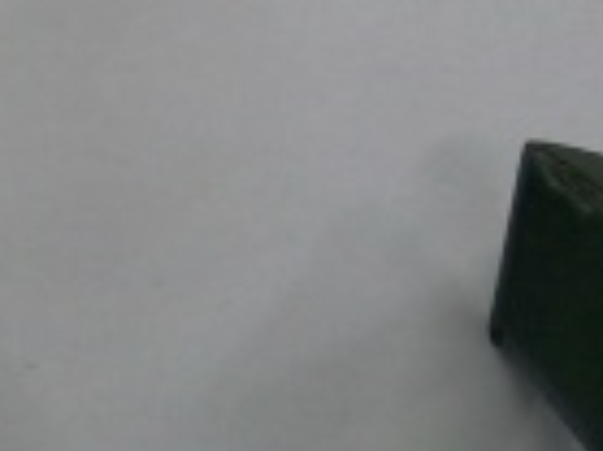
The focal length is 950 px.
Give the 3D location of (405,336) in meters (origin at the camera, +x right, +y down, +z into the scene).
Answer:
(0.011, 0.012, 0.111)

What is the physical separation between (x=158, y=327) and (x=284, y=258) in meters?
0.017

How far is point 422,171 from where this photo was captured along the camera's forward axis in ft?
0.396

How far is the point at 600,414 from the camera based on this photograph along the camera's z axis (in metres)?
0.092

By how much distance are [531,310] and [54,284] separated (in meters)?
0.050

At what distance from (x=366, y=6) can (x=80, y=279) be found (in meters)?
0.055

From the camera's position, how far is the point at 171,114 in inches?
4.62

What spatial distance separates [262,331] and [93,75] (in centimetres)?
3.9

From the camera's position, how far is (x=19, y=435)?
0.097 metres

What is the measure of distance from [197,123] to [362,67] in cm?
2.3

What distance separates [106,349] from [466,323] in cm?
4.1

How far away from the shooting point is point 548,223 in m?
0.097

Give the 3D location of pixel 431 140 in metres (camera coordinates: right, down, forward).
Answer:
(0.015, -0.011, 0.123)

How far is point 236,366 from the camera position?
105mm

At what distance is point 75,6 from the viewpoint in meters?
0.122

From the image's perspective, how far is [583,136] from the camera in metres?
0.128

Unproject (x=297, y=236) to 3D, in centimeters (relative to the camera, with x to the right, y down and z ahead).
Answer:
(-0.1, 0.1, 11.4)

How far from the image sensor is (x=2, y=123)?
11.2 cm
